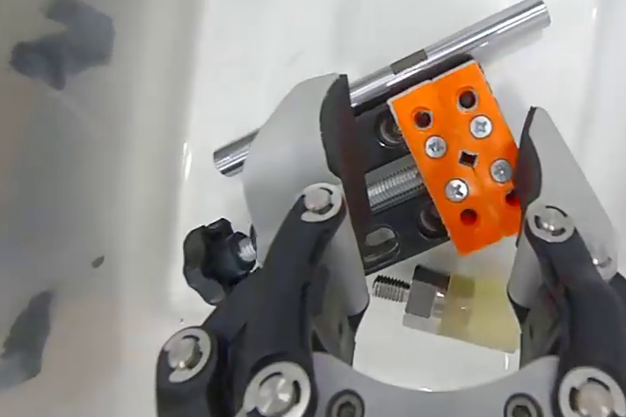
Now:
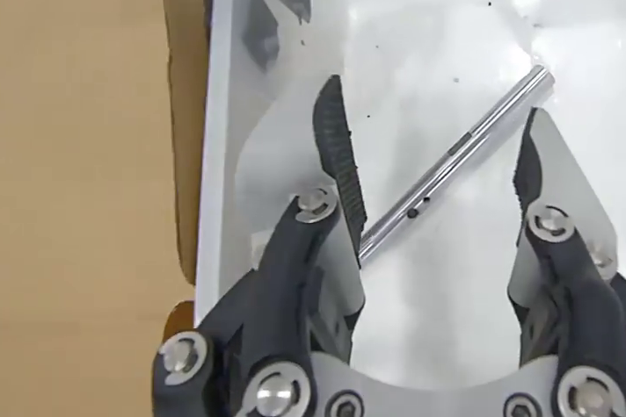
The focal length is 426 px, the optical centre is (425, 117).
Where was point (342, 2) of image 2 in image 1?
out of view
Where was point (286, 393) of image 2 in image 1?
on the gripper
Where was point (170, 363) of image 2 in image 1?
on the gripper
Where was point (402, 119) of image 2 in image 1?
out of view
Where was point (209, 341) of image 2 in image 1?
on the gripper
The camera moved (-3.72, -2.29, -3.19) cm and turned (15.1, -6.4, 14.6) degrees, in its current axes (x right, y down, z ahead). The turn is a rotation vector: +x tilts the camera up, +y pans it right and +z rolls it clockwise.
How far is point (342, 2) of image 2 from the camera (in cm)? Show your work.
Same point in image 1: out of view, so can't triangulate
Depth: about 26.1 cm
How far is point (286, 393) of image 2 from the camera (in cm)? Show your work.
Same point in image 1: it moves with the camera, so can't triangulate
Depth: about 6.1 cm
